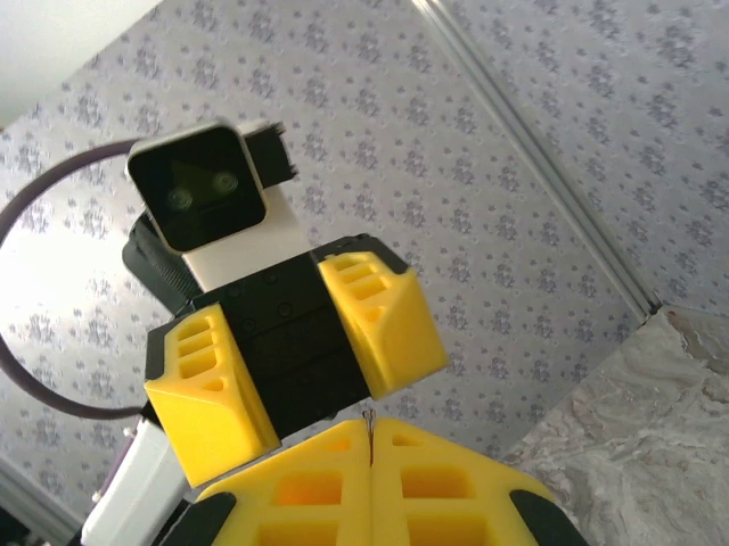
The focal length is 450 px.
range to the point at (399,109):
0.753 m
range to the point at (63,25):
2.073 m
range to the point at (378,135):
0.753 m
range to the point at (104,24):
2.099 m
